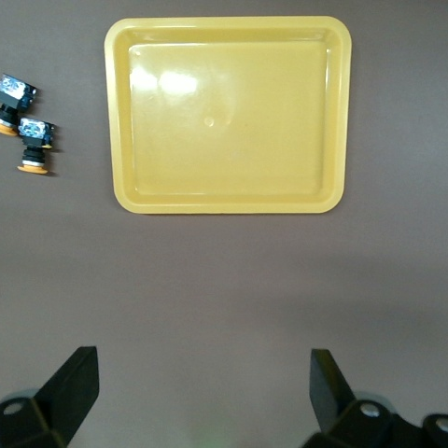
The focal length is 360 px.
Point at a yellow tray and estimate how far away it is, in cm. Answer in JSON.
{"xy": [230, 22], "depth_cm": 48.4}
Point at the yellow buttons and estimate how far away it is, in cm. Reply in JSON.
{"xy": [10, 103], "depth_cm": 50.5}
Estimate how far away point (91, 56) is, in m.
0.52
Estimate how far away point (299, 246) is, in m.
0.56
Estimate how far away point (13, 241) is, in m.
0.57
